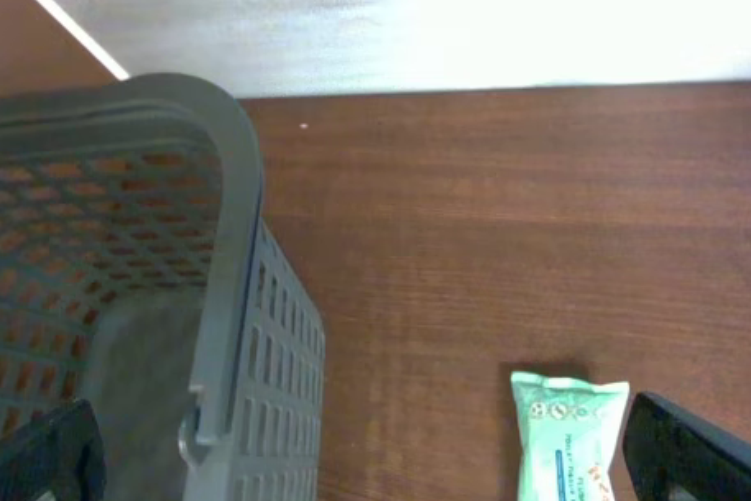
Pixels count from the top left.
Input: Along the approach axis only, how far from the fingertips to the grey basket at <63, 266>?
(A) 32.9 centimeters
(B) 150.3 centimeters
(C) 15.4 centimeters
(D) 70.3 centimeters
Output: (A) 32.9 centimeters
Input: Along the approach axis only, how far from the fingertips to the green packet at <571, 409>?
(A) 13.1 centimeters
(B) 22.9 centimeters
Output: (B) 22.9 centimeters
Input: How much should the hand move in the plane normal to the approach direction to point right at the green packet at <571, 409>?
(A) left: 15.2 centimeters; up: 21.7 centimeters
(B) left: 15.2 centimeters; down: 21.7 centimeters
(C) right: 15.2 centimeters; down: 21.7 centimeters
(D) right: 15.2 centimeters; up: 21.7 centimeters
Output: (C) right: 15.2 centimeters; down: 21.7 centimeters
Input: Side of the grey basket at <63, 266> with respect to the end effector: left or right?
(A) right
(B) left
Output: (B) left
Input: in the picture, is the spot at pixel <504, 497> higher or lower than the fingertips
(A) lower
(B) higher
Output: (A) lower
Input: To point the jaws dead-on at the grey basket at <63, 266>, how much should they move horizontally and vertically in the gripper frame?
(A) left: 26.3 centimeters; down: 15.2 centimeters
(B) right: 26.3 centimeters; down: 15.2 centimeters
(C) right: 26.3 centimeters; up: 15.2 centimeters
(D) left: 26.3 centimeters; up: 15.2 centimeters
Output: (A) left: 26.3 centimeters; down: 15.2 centimeters
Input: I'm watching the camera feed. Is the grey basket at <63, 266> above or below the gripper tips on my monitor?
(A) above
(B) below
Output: (A) above
